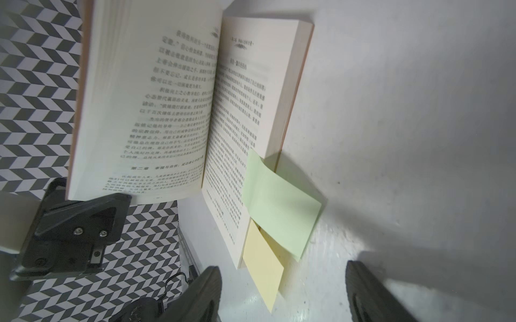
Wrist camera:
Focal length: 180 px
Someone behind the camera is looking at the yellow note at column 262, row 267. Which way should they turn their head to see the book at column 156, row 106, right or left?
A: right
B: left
B: left
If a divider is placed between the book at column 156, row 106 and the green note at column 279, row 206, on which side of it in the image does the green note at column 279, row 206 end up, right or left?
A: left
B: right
B: right
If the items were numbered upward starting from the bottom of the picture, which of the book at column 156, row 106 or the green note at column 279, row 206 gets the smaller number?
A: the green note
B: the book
A: the green note
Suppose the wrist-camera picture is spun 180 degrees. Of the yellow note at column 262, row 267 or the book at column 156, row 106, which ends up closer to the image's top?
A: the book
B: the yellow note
B: the yellow note
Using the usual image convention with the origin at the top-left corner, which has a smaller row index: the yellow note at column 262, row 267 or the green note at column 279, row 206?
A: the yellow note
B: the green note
B: the green note
